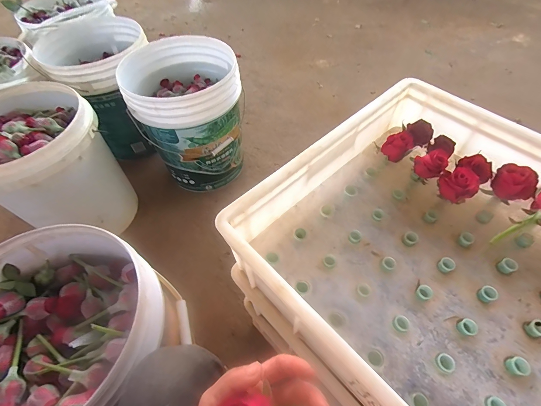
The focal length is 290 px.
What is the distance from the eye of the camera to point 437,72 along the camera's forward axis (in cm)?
135.1

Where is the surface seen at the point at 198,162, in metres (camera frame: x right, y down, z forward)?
(-0.215, -0.121, 0.858)

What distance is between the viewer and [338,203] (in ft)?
1.484

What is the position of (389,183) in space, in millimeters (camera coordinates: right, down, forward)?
(201, -33, 484)

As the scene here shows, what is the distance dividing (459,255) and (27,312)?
662 millimetres

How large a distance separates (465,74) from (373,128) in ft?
3.953

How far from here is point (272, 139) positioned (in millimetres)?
1093

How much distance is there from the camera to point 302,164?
39.7 centimetres

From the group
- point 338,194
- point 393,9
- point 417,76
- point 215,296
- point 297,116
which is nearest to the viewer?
point 338,194

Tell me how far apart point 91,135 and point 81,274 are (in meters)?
0.328

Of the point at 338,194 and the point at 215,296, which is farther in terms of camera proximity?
the point at 215,296

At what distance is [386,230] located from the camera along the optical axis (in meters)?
0.434

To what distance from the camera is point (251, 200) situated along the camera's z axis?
0.365 m

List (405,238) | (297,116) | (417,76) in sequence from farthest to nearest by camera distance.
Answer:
(417,76), (297,116), (405,238)

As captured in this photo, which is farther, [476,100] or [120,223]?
[476,100]

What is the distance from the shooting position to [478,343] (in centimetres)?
34.5

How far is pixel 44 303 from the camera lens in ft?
1.482

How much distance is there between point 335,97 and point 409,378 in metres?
1.124

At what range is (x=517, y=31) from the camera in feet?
5.134

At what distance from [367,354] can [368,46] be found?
1605 mm

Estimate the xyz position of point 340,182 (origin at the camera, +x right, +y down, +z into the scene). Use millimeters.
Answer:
(114, -34, 470)

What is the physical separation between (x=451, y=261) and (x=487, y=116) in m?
0.233

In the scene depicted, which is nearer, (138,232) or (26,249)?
(26,249)
